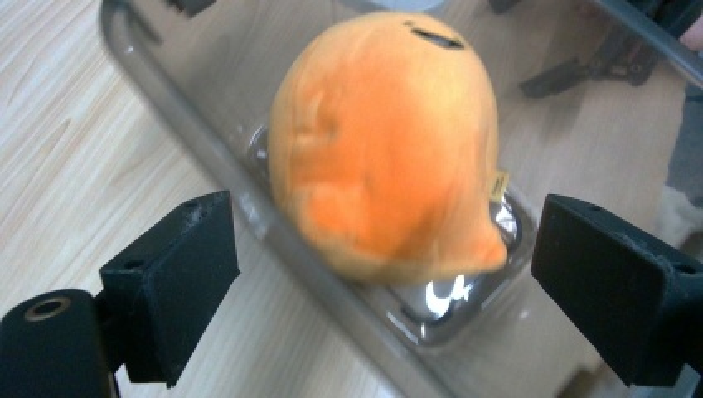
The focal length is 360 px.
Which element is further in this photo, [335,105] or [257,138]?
[257,138]

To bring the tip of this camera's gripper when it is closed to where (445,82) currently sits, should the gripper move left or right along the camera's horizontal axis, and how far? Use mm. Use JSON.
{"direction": "right", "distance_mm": 27}

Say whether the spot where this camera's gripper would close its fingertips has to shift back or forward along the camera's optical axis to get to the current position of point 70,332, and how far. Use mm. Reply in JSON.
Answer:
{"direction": "back", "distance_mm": 61}

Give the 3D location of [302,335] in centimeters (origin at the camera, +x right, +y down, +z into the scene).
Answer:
(-3.1, 8.5, 22.5)

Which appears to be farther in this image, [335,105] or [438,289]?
[438,289]

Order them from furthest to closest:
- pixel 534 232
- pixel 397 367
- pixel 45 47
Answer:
pixel 45 47, pixel 534 232, pixel 397 367

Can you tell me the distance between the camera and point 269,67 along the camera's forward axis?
27.8 centimetres

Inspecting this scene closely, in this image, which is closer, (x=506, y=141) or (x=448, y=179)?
(x=448, y=179)

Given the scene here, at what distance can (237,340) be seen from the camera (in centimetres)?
22.3

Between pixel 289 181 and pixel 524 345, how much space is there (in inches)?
7.30

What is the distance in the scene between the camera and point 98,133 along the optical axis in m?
0.259

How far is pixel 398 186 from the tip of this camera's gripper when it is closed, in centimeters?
3.2

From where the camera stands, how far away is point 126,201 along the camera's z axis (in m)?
0.246

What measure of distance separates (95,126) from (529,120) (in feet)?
1.057

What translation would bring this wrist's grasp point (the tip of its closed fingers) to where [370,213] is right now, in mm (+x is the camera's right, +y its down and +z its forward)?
(-2, -2, 31)

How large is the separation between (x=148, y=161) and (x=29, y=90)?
0.369 feet

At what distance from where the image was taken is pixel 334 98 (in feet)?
0.473

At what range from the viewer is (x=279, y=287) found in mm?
232

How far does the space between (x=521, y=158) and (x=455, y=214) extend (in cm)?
14.4

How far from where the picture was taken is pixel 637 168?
10.33 inches

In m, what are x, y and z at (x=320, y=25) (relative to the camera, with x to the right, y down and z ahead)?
(-0.025, -0.141, 0.291)

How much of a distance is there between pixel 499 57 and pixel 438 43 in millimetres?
170

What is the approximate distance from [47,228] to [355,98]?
0.235 metres

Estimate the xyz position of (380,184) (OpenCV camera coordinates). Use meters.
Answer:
(0.011, -0.006, 0.143)

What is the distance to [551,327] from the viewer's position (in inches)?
9.06

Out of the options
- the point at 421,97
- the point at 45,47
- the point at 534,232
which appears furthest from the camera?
the point at 45,47

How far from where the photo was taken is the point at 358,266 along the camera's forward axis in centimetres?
14.8
